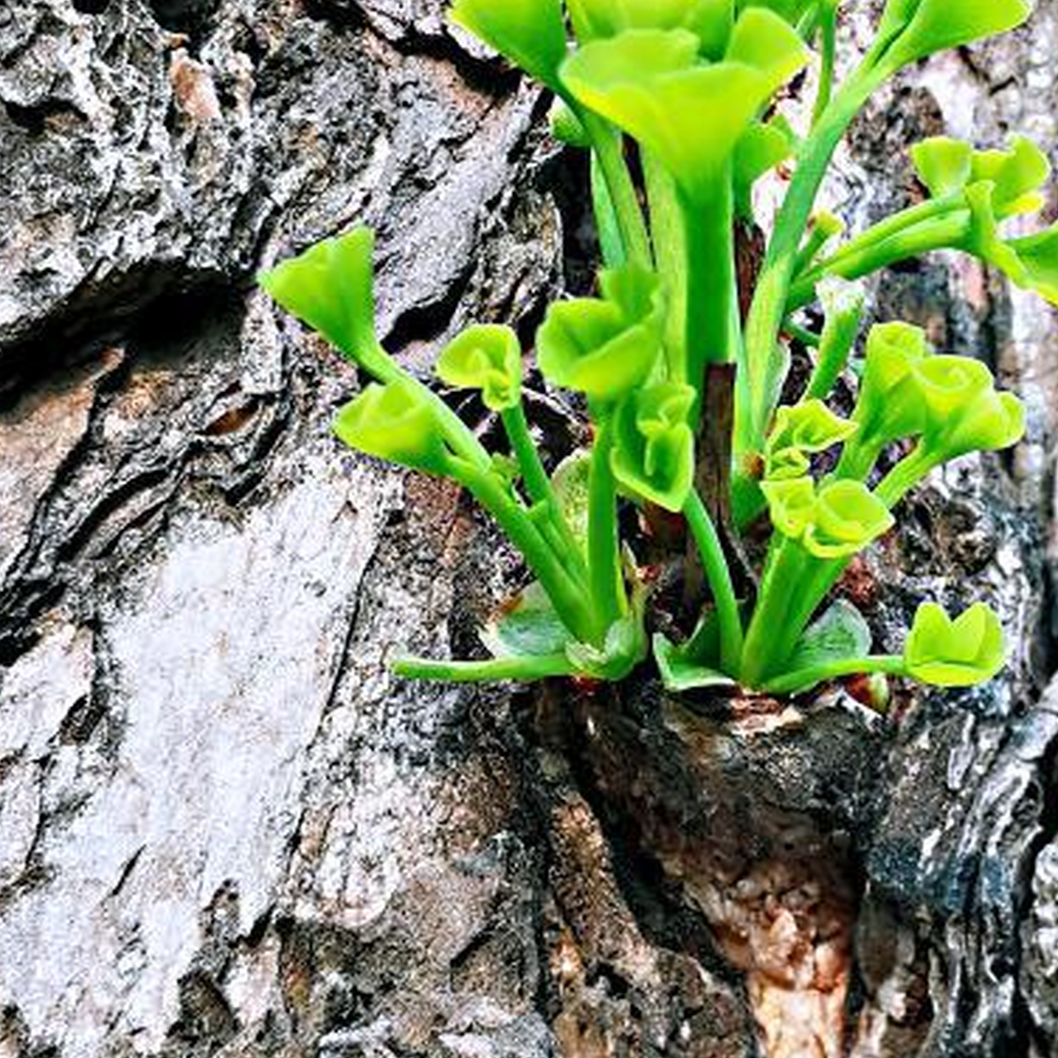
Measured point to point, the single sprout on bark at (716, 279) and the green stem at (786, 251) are 14 millimetres apart.
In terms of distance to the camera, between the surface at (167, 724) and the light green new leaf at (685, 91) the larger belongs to the surface at (167, 724).
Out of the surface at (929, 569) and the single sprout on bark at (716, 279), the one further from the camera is the surface at (929, 569).
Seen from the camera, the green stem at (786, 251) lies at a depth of 234 millimetres.
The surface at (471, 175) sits 258 millimetres from the camera.
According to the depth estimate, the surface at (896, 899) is 255 millimetres from the camera.
